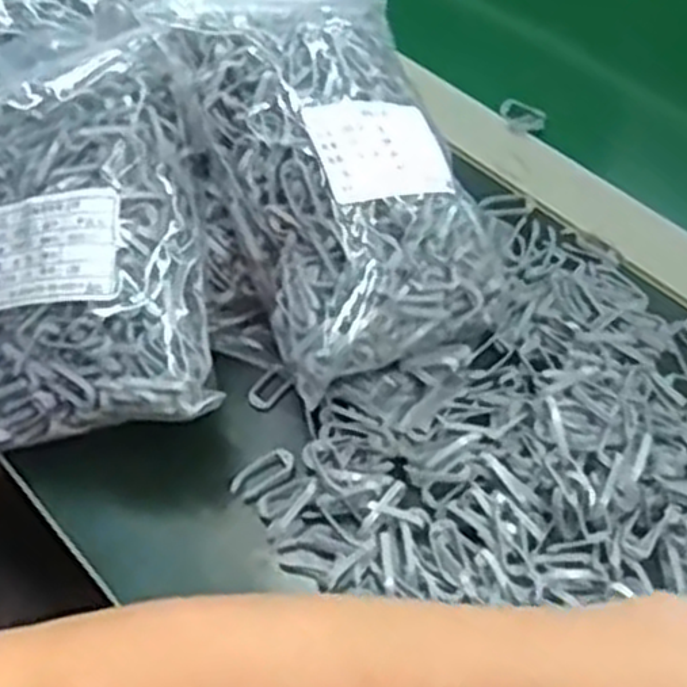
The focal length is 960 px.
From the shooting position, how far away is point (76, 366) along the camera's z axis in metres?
0.429

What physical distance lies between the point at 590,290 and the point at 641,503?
0.392 feet

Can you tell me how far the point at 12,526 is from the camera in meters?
0.594

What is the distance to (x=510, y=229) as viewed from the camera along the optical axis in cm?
51.8

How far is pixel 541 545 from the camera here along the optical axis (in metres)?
0.418

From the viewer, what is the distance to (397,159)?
0.434 m

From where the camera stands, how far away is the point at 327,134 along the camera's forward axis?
16.58 inches

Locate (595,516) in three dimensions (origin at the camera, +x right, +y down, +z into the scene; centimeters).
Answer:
(10.7, 7.2, 41.2)

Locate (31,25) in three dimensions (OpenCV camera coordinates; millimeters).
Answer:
(-175, -180, 533)

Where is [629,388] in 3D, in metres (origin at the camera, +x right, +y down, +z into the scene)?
(0.133, 0.020, 0.446)

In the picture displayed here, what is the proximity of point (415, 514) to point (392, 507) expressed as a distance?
0.011 m

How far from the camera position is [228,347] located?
0.472 m

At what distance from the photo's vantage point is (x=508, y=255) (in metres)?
0.509

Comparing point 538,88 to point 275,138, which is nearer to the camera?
point 275,138

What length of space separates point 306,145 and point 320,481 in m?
0.149

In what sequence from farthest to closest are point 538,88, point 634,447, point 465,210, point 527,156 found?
point 538,88 → point 527,156 → point 465,210 → point 634,447

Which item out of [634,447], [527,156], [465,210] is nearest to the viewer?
[634,447]

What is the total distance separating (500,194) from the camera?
1.759ft

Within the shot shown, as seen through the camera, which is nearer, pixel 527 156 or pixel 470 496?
pixel 470 496

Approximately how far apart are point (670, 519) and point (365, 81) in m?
0.242

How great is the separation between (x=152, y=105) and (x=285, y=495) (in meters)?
0.193

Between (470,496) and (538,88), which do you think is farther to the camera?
(538,88)

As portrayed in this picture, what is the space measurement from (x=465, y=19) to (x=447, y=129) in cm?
68.9
